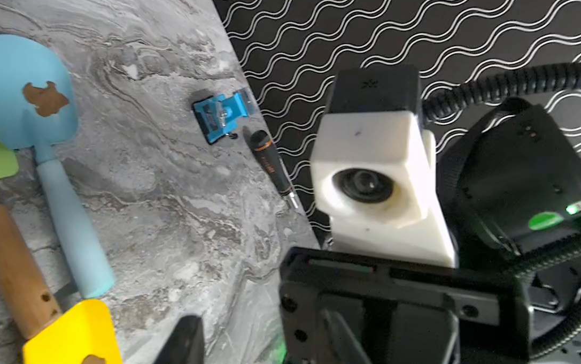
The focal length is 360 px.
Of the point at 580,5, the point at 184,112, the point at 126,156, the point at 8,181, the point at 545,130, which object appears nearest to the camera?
the point at 545,130

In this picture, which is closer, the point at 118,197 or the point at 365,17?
the point at 118,197

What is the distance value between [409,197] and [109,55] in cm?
36.9

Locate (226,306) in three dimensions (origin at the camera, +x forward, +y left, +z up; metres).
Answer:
(0.436, 0.077, -0.134)

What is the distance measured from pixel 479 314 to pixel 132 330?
27.5 centimetres

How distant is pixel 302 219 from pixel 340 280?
557mm

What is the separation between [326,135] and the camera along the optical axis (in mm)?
114

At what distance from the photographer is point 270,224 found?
0.590m

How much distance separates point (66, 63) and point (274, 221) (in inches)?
15.04

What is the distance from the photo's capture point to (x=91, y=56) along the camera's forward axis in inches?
13.55

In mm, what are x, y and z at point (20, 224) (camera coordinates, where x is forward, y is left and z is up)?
(250, 195, -28)

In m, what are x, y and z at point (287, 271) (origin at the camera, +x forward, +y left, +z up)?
(0.168, 0.002, -0.036)

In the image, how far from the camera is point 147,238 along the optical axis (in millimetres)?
354

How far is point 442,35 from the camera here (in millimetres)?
591

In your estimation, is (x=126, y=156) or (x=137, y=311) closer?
(x=137, y=311)

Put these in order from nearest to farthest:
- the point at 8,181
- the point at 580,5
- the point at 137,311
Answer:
the point at 8,181, the point at 137,311, the point at 580,5

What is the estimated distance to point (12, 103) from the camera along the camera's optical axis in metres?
0.255

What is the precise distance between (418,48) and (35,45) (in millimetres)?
555

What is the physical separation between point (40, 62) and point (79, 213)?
0.411 feet

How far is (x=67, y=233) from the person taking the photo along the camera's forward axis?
26.2 centimetres

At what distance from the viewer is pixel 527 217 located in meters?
0.183

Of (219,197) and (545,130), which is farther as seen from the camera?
(219,197)

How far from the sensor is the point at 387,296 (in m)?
0.148
